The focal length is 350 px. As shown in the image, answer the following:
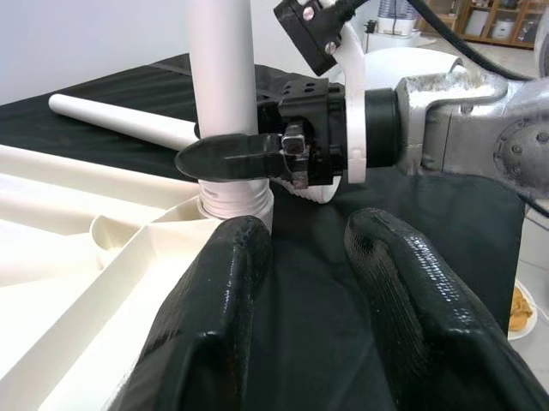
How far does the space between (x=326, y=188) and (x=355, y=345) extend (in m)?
0.140

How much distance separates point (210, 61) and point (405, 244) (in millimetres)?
165

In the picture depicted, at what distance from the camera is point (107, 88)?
49.1cm

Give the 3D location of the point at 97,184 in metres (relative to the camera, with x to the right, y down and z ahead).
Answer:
(-0.147, -0.019, 0.281)

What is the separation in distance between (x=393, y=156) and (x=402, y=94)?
0.035m

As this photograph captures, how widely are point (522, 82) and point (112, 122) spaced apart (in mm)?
358

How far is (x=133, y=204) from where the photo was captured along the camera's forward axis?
0.269 metres

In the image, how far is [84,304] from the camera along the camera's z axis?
16.7 cm

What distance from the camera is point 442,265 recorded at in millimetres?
66

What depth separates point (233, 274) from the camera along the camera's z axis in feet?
0.222

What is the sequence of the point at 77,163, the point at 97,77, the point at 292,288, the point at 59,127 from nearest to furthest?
the point at 292,288 → the point at 77,163 → the point at 59,127 → the point at 97,77

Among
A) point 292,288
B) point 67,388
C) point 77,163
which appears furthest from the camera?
point 77,163

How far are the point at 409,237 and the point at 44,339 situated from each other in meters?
0.156

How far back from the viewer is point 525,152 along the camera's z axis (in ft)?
0.576

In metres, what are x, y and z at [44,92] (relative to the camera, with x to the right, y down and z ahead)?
(-0.341, -0.169, 0.503)

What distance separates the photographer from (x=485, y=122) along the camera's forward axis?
179 mm

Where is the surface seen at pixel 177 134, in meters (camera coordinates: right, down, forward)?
(-0.099, -0.072, 0.337)

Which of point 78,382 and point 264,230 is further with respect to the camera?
point 78,382

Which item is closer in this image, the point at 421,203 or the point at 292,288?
the point at 292,288

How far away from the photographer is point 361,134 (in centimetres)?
19.7

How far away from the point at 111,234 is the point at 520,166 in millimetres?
247

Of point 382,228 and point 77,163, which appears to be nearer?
point 382,228

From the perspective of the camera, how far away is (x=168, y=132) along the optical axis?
0.343 metres
